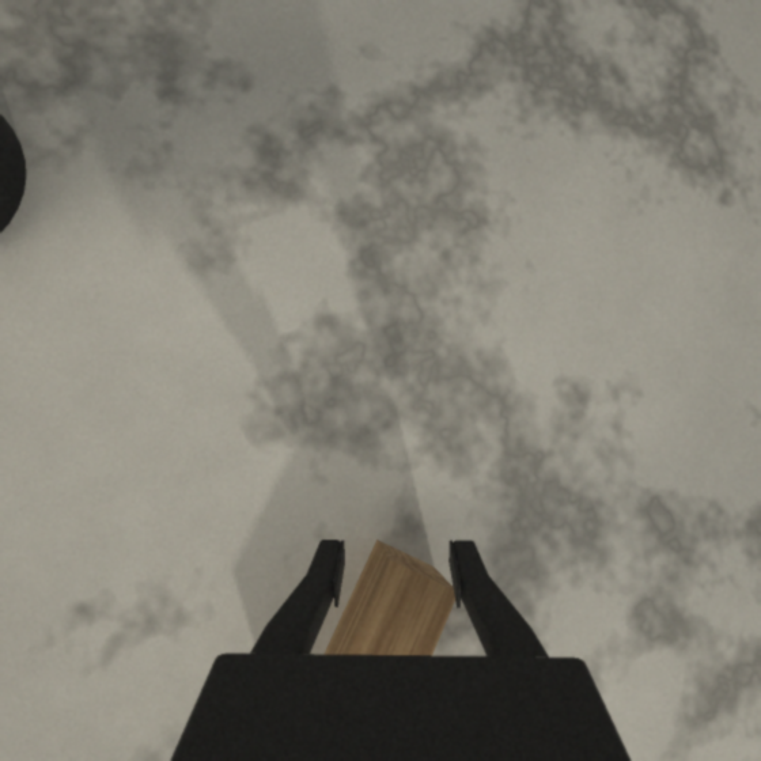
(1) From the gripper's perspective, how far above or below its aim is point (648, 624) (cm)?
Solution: Move 7 cm down.
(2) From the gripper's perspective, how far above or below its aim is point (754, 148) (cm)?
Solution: Move 18 cm up.
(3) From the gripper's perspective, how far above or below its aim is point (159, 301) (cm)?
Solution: Move 9 cm up.
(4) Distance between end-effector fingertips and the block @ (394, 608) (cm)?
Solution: Close to 2 cm.
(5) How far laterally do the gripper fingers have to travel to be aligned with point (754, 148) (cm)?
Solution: That's 22 cm to the right.
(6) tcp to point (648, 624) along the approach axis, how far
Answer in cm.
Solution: 3 cm ahead.
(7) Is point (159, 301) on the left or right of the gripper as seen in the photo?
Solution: Easy: left.
